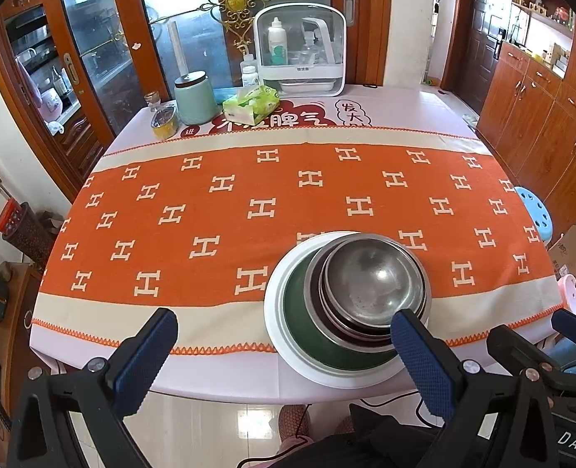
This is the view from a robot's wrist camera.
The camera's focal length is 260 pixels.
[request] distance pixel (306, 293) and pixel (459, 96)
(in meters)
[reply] 3.651
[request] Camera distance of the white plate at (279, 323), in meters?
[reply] 0.313
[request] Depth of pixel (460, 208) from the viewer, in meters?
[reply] 0.433
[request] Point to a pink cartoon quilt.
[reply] no pink cartoon quilt in view
